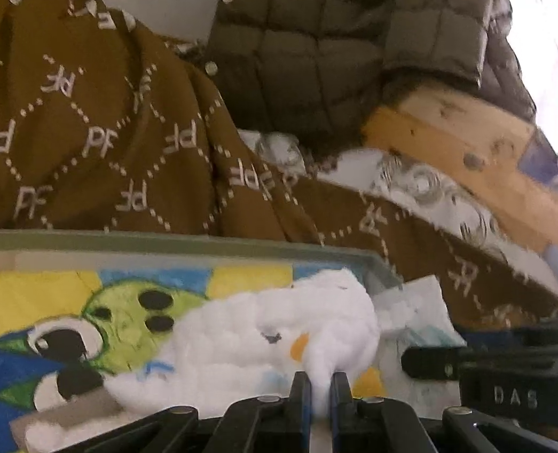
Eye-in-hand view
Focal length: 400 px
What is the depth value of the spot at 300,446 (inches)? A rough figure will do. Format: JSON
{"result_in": 3}
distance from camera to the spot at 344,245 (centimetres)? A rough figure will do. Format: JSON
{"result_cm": 40}
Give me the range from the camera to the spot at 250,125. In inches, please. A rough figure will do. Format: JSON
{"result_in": 25}
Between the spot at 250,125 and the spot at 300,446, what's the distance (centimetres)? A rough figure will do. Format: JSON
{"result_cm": 58}
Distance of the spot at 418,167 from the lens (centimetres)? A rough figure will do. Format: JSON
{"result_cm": 48}
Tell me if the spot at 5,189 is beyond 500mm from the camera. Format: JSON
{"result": false}
